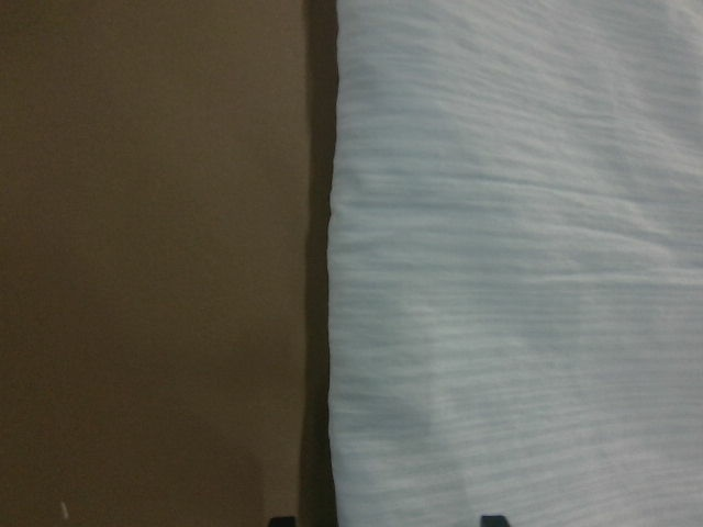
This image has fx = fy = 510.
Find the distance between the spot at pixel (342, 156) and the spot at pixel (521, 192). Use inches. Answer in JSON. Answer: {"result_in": 2.5}
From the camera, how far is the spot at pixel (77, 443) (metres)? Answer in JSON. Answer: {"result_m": 0.139}
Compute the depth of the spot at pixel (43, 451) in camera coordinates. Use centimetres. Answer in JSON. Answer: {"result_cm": 13.7}
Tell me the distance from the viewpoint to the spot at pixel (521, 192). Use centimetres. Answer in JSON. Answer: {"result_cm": 17.5}
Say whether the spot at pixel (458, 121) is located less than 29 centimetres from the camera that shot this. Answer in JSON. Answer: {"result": true}
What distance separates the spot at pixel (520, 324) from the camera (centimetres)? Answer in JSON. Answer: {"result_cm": 17.5}
